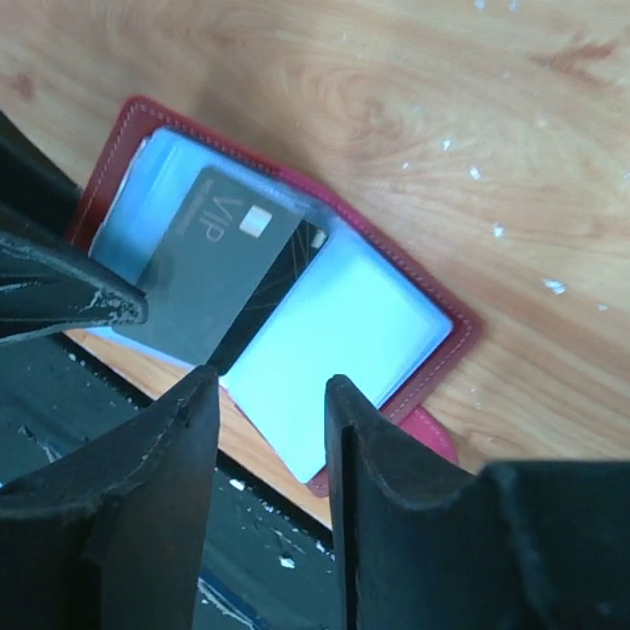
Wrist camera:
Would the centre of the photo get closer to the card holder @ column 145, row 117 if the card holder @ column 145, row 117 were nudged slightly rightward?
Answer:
yes
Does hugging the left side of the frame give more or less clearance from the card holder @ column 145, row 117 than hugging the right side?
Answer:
less
